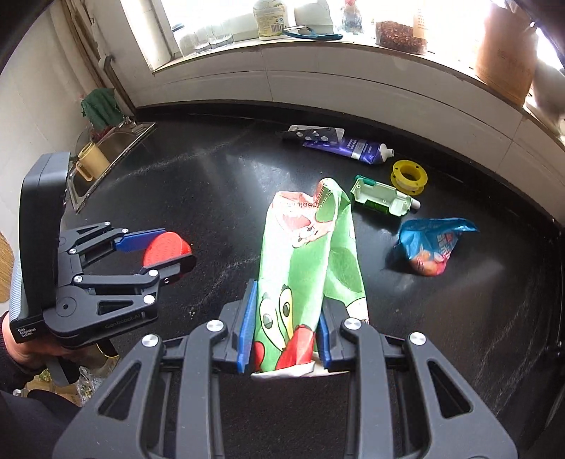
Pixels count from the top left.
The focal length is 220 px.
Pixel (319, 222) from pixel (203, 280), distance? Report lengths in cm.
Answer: 18.8 centimetres
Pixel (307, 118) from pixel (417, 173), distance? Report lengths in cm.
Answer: 21.9 centimetres
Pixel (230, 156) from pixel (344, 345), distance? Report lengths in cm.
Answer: 37.1 centimetres
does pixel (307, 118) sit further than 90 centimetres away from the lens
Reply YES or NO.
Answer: NO
